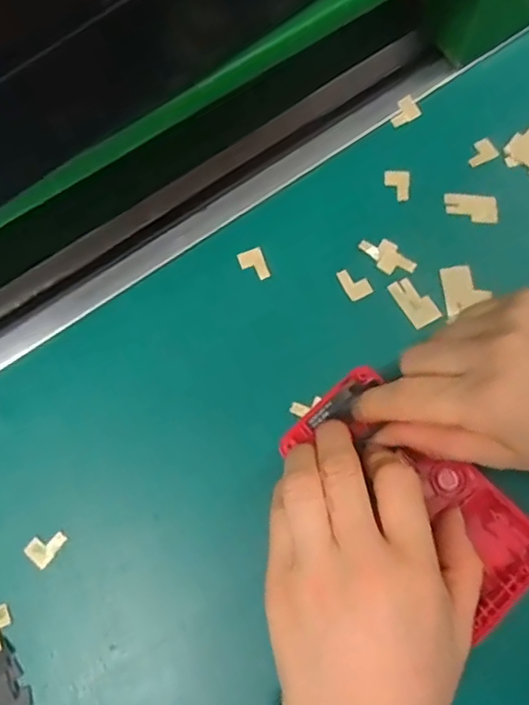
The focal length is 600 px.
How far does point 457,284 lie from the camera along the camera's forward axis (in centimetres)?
31.4

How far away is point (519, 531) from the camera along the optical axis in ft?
0.906

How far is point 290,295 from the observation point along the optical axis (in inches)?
19.12

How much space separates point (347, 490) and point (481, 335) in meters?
0.085

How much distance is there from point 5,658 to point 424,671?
188 mm

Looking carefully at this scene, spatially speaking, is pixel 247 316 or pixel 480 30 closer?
pixel 480 30

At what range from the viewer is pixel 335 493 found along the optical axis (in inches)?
9.63

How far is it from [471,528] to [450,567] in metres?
0.027

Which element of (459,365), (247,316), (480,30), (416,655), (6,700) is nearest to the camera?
(416,655)

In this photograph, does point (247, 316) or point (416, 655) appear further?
point (247, 316)

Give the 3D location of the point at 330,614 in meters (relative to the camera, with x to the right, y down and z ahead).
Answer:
(0.025, 0.098, 0.229)

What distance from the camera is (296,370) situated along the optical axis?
0.493m

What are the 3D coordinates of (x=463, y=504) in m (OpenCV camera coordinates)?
(0.093, 0.071, 0.282)

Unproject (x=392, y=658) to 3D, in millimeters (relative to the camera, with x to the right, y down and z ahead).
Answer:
(47, 111, 222)

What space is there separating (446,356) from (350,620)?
0.112 meters

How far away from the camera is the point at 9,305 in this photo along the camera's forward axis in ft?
1.045

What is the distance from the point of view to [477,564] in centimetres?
25.9

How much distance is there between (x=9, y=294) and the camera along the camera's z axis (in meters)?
0.321

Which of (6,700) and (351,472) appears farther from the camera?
(6,700)

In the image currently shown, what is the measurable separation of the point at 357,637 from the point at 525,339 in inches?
5.18

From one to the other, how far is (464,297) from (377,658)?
179mm

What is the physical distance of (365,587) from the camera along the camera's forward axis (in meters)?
0.230

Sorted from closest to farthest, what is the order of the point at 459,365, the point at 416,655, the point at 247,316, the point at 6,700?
the point at 416,655 < the point at 459,365 < the point at 6,700 < the point at 247,316
